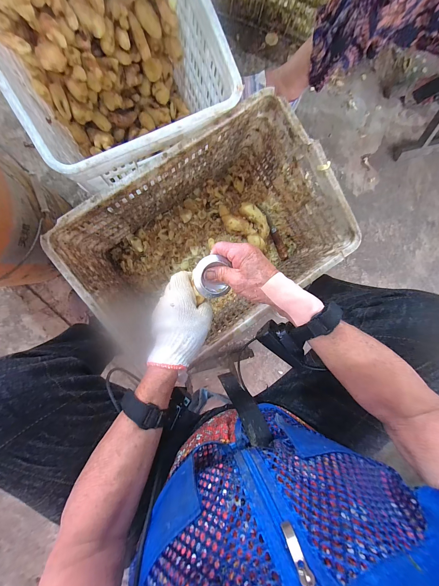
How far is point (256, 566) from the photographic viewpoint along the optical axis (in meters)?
0.16

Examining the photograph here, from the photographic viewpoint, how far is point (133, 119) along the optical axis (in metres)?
0.60

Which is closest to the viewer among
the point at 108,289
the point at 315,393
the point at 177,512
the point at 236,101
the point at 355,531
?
the point at 355,531

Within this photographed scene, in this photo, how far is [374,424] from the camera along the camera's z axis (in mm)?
314

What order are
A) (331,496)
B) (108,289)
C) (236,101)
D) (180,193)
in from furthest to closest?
(180,193)
(108,289)
(236,101)
(331,496)

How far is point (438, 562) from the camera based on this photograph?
0.497ft

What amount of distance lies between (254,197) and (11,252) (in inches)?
22.15

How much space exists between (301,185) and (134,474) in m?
0.59

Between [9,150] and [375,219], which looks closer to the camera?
[9,150]

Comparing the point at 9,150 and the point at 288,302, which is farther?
the point at 9,150

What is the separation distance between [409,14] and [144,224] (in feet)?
2.23

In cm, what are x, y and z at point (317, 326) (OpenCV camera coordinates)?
(12.0, 4.0, 27.5)

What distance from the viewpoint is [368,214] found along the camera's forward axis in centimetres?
76.8

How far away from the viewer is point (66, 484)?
10.07 inches

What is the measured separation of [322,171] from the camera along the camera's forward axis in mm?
449

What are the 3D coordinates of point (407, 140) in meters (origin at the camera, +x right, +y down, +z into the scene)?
(0.638, -0.516, 0.767)

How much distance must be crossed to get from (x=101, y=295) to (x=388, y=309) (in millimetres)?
487

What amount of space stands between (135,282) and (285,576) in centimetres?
62.1

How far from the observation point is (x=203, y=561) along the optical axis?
173mm

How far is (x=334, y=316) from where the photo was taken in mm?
274

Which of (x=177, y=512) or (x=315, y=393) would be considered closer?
(x=177, y=512)

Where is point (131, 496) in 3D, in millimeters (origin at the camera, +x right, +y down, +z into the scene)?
(-99, 228, 253)

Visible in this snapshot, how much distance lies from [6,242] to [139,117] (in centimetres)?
47.3
